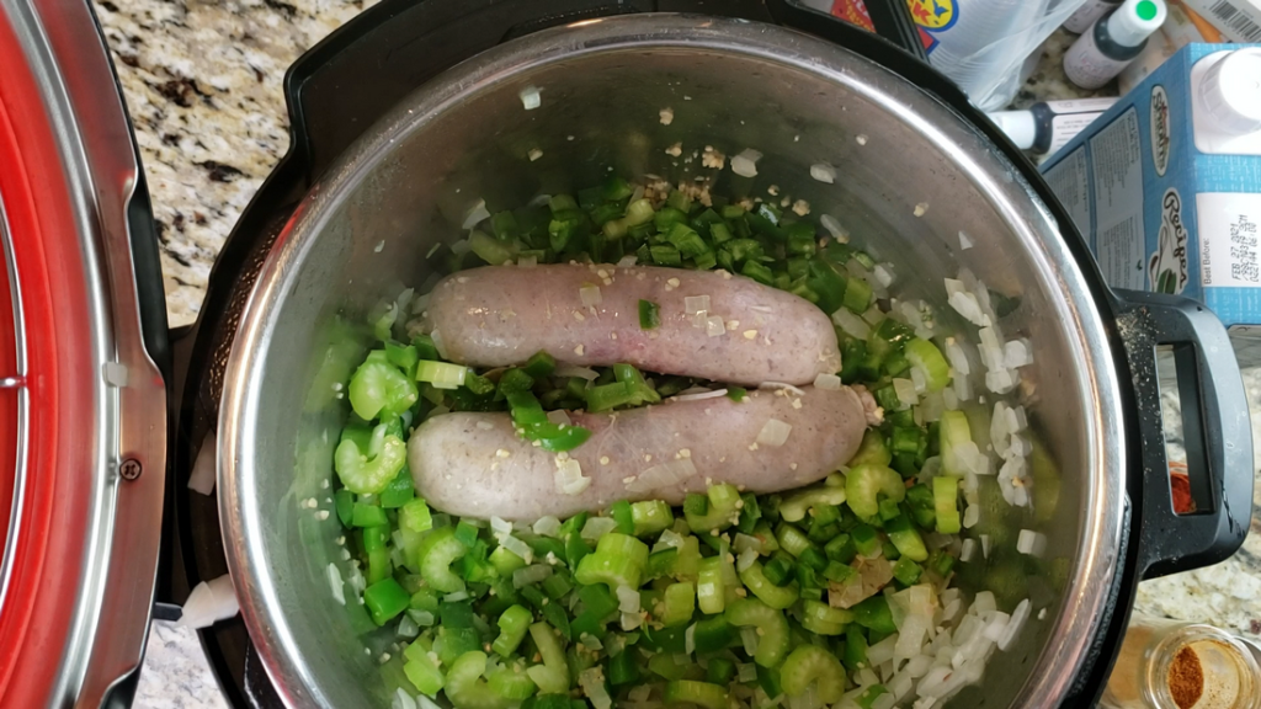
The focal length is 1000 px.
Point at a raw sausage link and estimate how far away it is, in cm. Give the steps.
Pixel: (634, 448)
Opposite edges: (415, 474), (865, 425)
Span in pixels = √((865 − 415)² + (474 − 425)²) = 453 px
Physical span ≈ 13.9 cm
Distance = focal length × physical span ÷ span in pixels = 1000 × 13.9 ÷ 453 = 30.7 cm
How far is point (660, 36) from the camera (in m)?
0.252
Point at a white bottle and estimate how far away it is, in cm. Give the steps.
Pixel: (1049, 122)
Opposite edges: (1003, 132), (1115, 102)
Span in pixels = √((1115 − 1003)² + (132 − 102)²) = 116 px
Physical span ≈ 4.2 cm
Distance = focal length × physical span ÷ span in pixels = 1000 × 4.2 ÷ 116 = 36.2 cm
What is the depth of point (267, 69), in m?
0.331
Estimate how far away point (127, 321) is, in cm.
25.9
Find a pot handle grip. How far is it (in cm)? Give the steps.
Pixel: (1200, 435)
Opposite edges: (1174, 296), (1200, 565)
Span in pixels = √((1200 − 1174)² + (565 − 296)²) = 270 px
Physical span ≈ 6.8 cm
Distance = focal length × physical span ÷ span in pixels = 1000 × 6.8 ÷ 270 = 25.2 cm
